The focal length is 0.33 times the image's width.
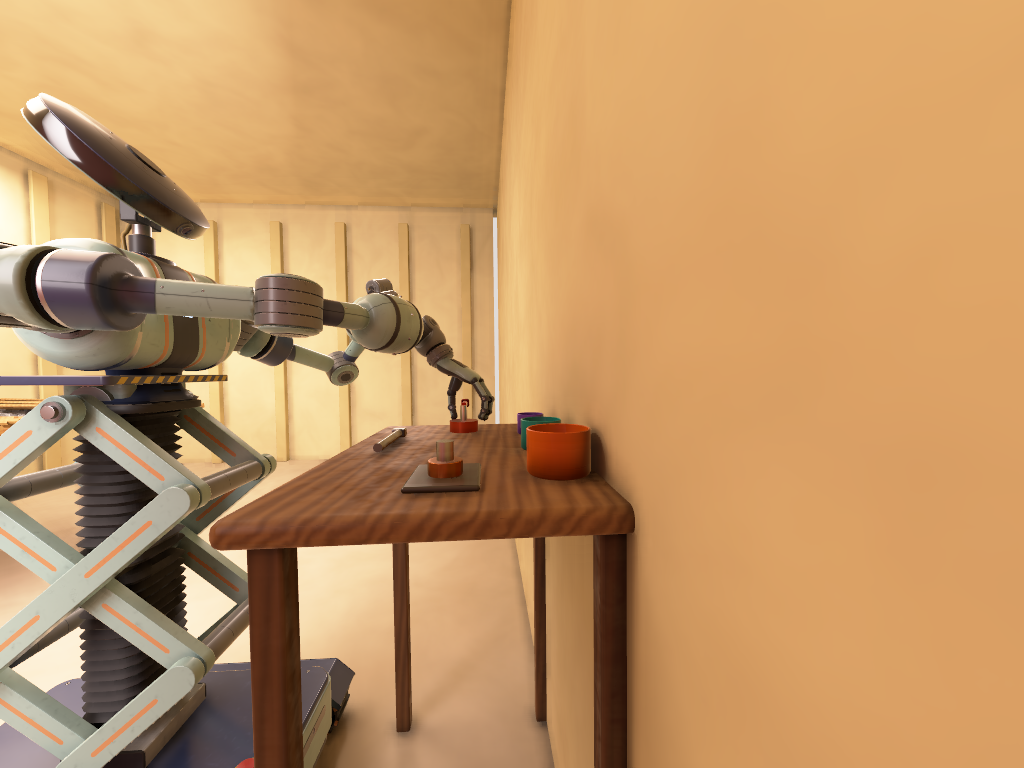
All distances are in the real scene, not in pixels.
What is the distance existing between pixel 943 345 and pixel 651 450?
22.6cm

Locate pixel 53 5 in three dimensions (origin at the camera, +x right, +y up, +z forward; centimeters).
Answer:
(-220.1, 181.7, 179.7)

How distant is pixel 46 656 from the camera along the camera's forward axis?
1.229 metres

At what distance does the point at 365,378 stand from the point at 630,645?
13.228 feet

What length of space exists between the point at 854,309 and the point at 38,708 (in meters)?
1.216

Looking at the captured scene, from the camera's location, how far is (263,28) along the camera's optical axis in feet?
6.326

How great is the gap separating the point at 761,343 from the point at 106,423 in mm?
931

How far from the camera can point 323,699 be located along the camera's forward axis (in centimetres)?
85.7

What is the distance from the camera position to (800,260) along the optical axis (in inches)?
6.85

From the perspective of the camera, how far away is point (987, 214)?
109mm

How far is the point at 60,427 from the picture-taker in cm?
60.4

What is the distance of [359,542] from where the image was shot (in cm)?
35.7

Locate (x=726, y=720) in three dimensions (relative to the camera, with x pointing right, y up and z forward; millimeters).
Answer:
(134, -210, 233)

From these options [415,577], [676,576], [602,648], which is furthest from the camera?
[415,577]

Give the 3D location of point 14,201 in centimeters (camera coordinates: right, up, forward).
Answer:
(-393.6, 144.4, 296.1)

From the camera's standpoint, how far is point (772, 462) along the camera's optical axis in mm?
193

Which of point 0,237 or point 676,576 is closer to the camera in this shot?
point 676,576

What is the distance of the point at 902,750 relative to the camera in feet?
0.438

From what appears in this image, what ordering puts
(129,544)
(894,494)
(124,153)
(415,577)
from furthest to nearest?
1. (415,577)
2. (124,153)
3. (129,544)
4. (894,494)

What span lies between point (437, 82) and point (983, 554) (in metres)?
2.961

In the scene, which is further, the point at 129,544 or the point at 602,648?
the point at 129,544

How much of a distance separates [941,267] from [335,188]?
14.254 feet

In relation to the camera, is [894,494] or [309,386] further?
[309,386]
